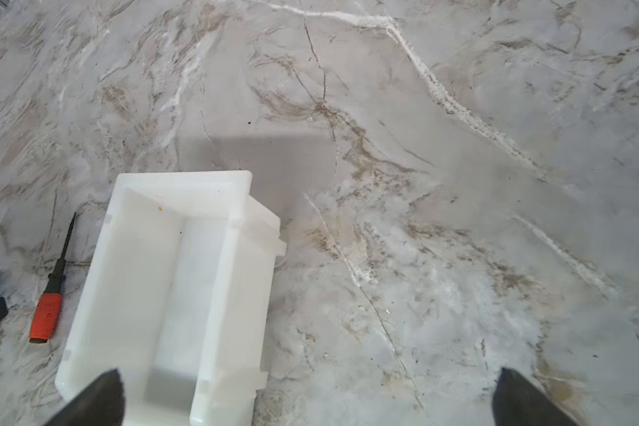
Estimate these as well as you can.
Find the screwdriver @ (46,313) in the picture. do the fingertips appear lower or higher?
In the picture, the fingertips appear lower than the screwdriver @ (46,313).

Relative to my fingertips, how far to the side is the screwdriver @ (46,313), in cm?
Something like 24.8cm to the left.

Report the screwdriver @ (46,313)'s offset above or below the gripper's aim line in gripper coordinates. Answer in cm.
Move 18.4cm down.

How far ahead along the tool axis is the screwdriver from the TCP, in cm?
20.8cm along the approach axis.

